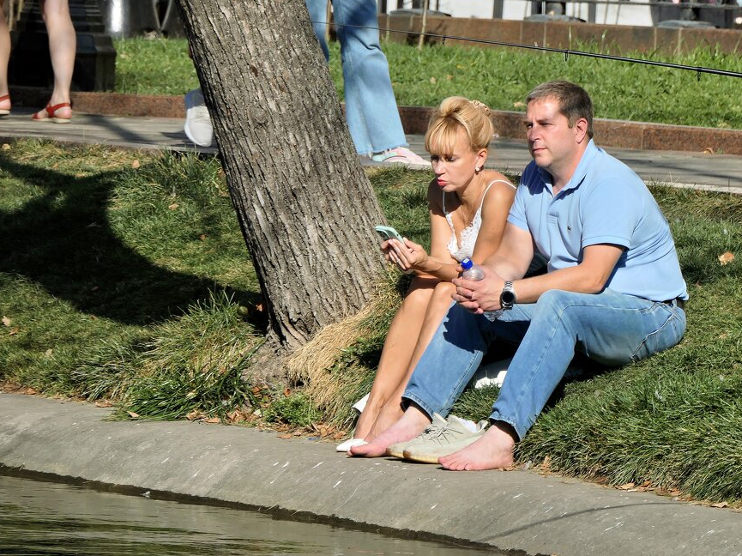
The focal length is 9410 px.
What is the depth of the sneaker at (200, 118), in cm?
3500.0
